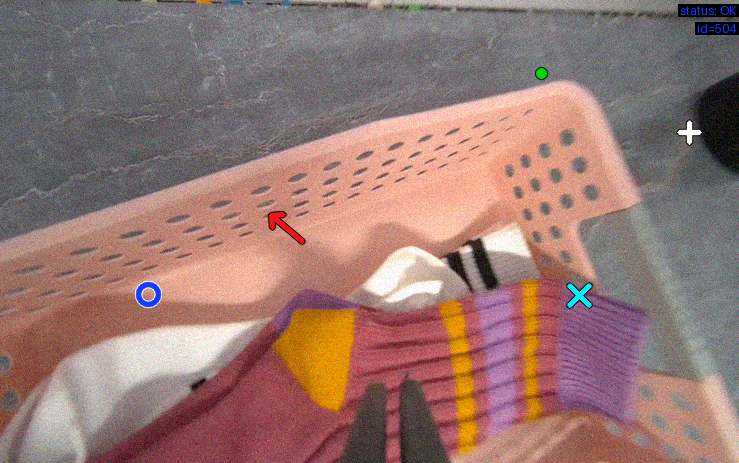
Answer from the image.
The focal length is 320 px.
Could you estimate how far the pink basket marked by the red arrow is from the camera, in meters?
0.161

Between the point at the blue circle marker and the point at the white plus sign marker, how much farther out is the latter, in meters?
0.102

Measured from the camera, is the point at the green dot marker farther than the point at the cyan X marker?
yes

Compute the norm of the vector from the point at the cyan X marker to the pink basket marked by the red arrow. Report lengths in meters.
0.168

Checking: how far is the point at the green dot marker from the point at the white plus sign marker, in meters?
0.162

